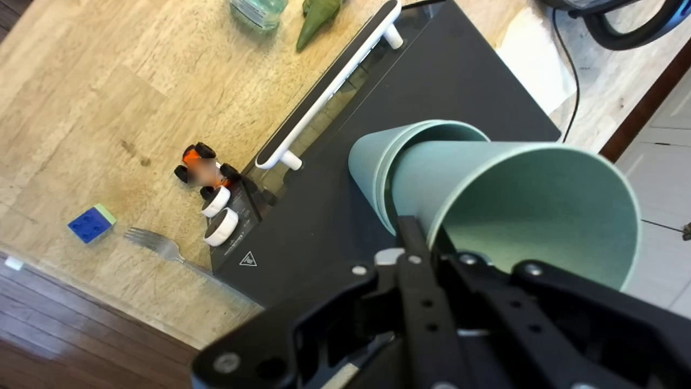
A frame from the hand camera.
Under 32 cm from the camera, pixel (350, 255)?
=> No.
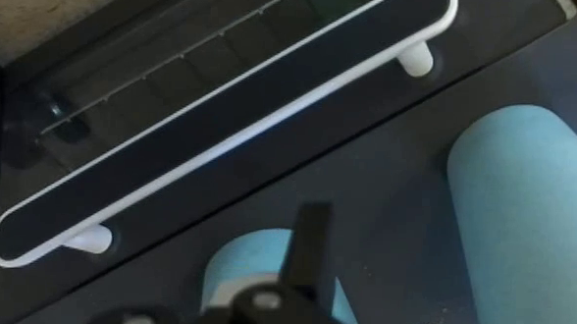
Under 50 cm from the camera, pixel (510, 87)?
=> Yes.
